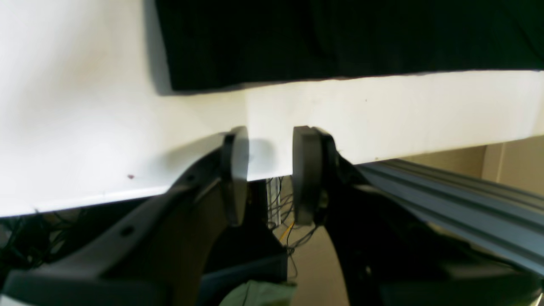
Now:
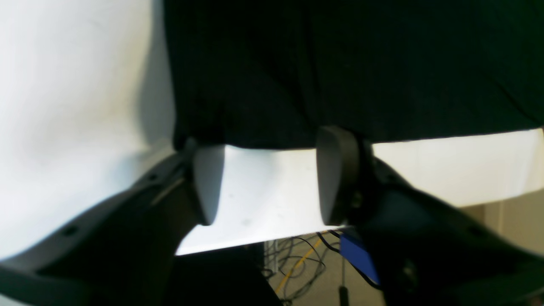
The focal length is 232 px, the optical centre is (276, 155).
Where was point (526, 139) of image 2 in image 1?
[536, 80]
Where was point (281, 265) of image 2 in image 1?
[284, 218]
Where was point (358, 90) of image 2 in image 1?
[370, 13]
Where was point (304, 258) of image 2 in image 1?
hidden
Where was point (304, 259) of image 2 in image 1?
hidden
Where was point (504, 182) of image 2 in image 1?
[511, 123]
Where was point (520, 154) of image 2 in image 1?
[531, 94]
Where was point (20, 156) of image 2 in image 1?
out of view
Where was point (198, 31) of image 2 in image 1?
out of view
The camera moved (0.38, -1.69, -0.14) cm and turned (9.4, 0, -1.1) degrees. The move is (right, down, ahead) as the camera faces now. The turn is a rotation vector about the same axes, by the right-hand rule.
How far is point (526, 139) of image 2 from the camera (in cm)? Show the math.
Same point in image 1: (536, 80)
Lens distortion: too large to triangulate
Depth by eye ≈ 22.7 cm
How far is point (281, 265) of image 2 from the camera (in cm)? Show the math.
Same point in image 1: (284, 218)
Lens distortion: small
Corrected for the turn = (284, 218) rotated by (-9.4, 0, 1.1) degrees = (283, 261)
Parallax in y = 261 - 265 = -4 px, too small to triangulate
Depth by eye ≈ 94.6 cm
